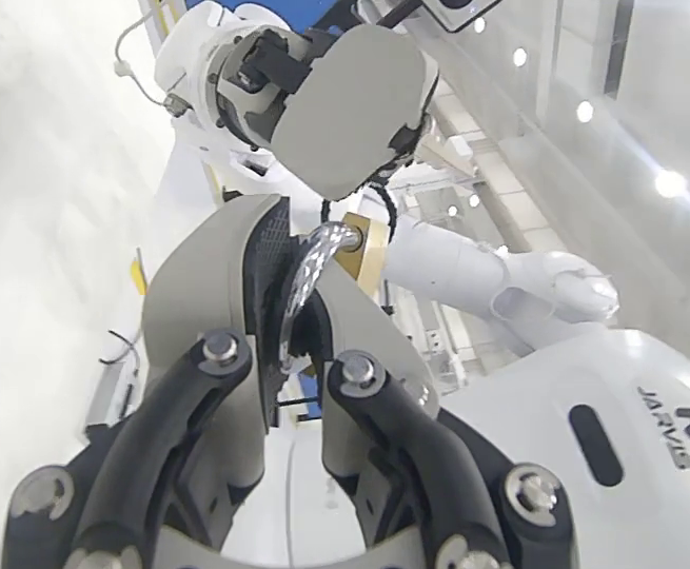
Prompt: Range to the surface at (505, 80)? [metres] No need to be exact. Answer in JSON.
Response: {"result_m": 7.86}

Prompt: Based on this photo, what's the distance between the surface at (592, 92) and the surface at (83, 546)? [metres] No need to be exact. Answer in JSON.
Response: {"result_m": 7.72}

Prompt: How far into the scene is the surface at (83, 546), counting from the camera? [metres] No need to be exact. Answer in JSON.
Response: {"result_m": 0.06}

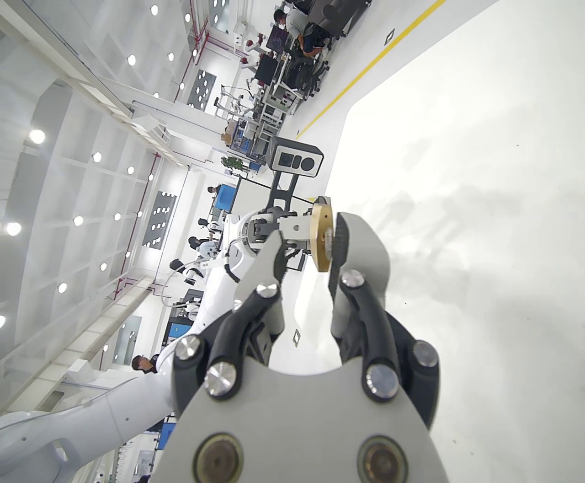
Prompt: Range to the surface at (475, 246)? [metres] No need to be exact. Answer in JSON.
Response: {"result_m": 0.22}

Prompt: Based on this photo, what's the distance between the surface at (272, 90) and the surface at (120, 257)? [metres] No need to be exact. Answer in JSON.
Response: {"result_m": 5.48}

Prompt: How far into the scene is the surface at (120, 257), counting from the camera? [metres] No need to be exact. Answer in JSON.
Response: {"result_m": 5.39}

